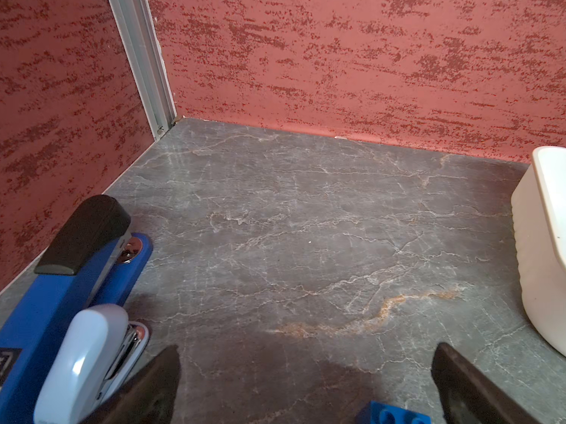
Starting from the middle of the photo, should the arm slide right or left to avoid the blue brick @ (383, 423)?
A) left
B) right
A
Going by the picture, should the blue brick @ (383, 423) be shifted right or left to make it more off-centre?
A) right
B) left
A
